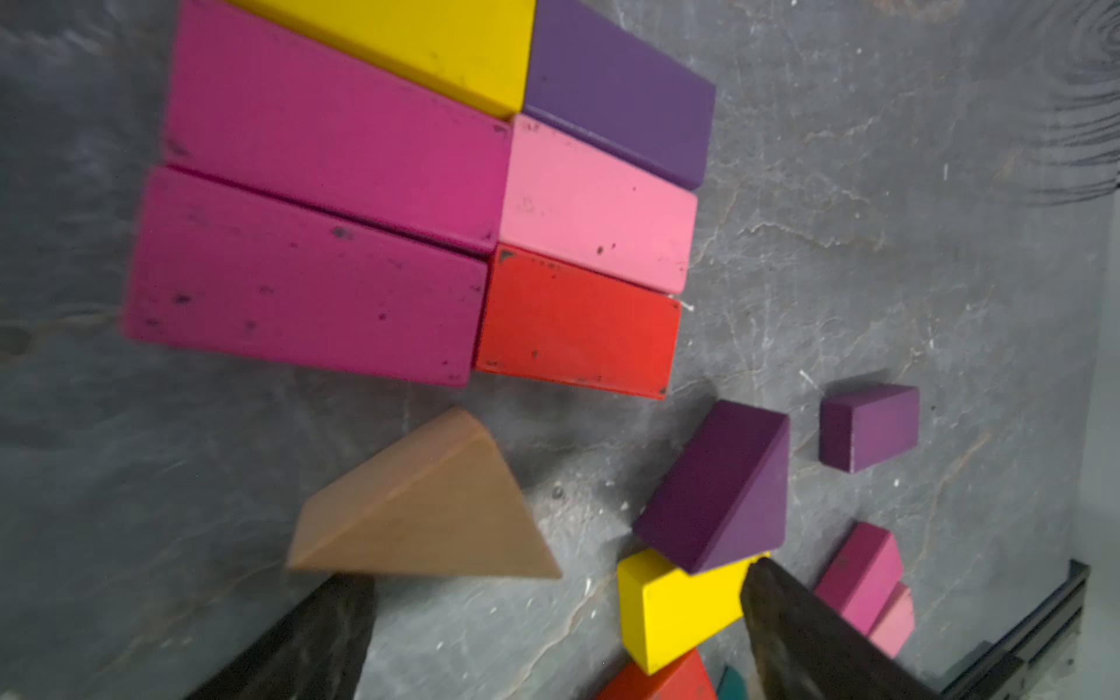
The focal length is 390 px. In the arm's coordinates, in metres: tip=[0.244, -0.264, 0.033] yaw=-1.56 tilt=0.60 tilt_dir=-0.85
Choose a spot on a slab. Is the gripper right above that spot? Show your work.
Slab: at (258, 278)
Where the gripper would land: (556, 575)
Offset right in the picture: about -0.056 m
Offset up in the picture: about 0.066 m
Picture right, in the arm's axes = (cos(yaw), sin(yaw)) = (cos(-1.56), sin(-1.56)) = (0.011, -1.000)
Picture up, in the arm's axes = (-sin(yaw), cos(yaw)) = (1.000, 0.011)
Move = offset right * picture right + offset up * picture up = -0.056 * (0.011, -1.000) + 0.066 * (1.000, 0.011) = (0.065, 0.057) m
New position = tip + move = (0.244, -0.264) + (0.065, 0.057) = (0.309, -0.207) m
Distance to move = sqrt(0.065^2 + 0.057^2) = 0.086 m
Lined up (within 0.02 m)? 0.086 >= 0.02, so no
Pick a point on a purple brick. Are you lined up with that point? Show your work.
Purple brick: at (869, 421)
Where the gripper would land: (556, 575)
Offset right in the picture: about 0.163 m
Offset up in the picture: about 0.014 m
Picture right, in the arm's axes = (cos(yaw), sin(yaw)) = (cos(-1.56), sin(-1.56)) = (0.011, -1.000)
Picture up, in the arm's axes = (-sin(yaw), cos(yaw)) = (1.000, 0.011)
Move = offset right * picture right + offset up * picture up = 0.163 * (0.011, -1.000) + 0.014 * (1.000, 0.011) = (0.016, -0.163) m
New position = tip + move = (0.244, -0.264) + (0.016, -0.163) = (0.260, -0.427) m
Distance to move = sqrt(0.016^2 + (-0.163)^2) = 0.164 m
Lined up (within 0.02 m)? 0.164 >= 0.02, so no
